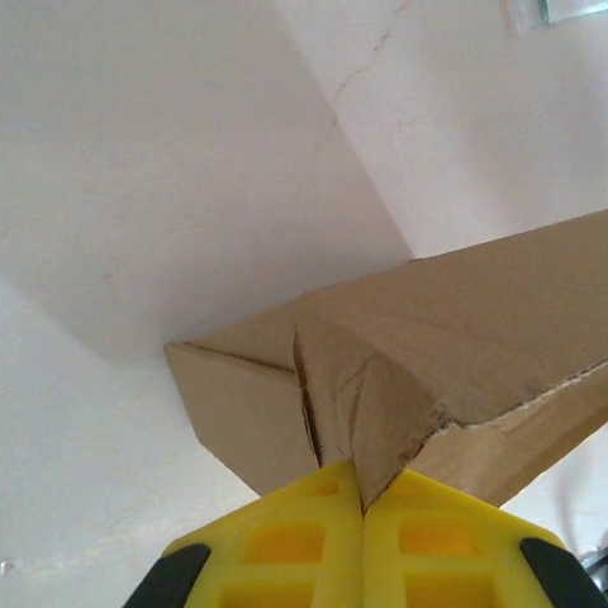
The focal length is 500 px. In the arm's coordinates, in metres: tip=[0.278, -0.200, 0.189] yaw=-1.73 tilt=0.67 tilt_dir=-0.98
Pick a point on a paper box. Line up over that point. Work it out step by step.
Paper box: pixel (547, 317)
Going straight down, the gripper lands at: (216, 390)
Gap right in the image: about 0.030 m
Gap up in the image: about 0.032 m
Image right, in the arm's axes = (cos(yaw), sin(yaw)) = (cos(-1.73), sin(-1.73)) = (-0.159, -0.987)
Image up, in the arm's axes = (-sin(yaw), cos(yaw)) = (0.987, -0.159)
Move = gap right * image right + gap up * image up = 0.030 * (-0.159, -0.987) + 0.032 * (0.987, -0.159) = (0.027, -0.035) m
Target = tip + move = (0.278, -0.200) + (0.027, -0.035) = (0.305, -0.235) m
Distance to move = sqrt(0.027^2 + (-0.035)^2) = 0.044 m
Lined up to begin with (within 0.02 m)? 0.044 >= 0.02, so no
